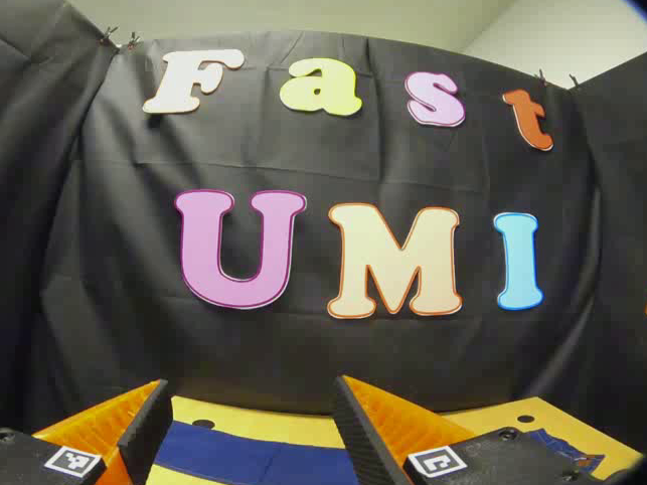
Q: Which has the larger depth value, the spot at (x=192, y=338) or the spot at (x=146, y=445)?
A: The spot at (x=192, y=338)
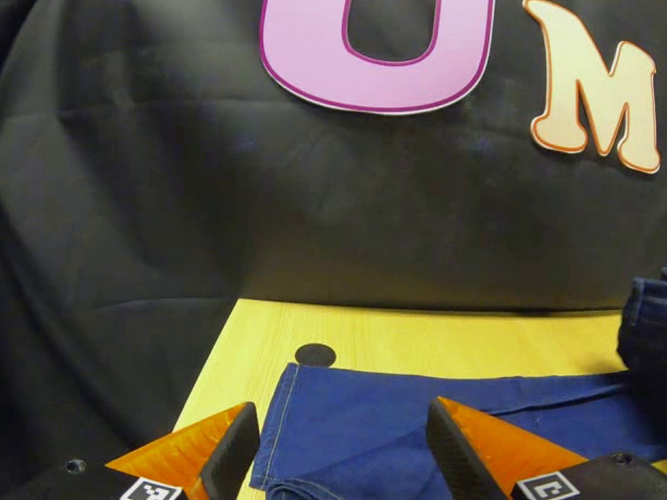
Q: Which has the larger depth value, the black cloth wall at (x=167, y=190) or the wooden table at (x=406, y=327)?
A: The wooden table
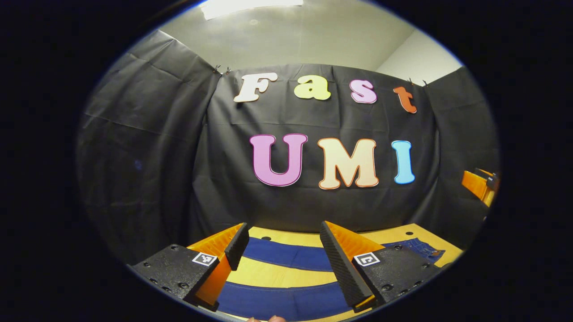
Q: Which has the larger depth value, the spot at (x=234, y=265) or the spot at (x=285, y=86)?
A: The spot at (x=285, y=86)
